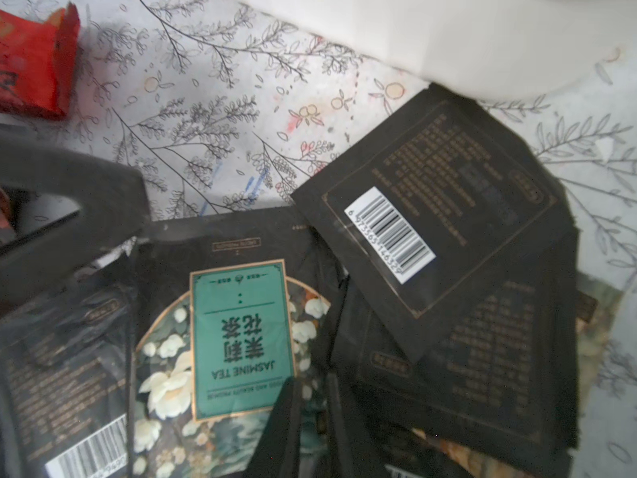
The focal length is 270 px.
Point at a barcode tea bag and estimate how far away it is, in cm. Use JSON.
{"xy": [439, 202], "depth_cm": 10.5}
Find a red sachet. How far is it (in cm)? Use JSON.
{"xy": [2, 60], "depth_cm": 14.2}
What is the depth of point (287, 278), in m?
0.11
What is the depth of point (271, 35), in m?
0.15
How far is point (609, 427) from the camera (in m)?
0.10
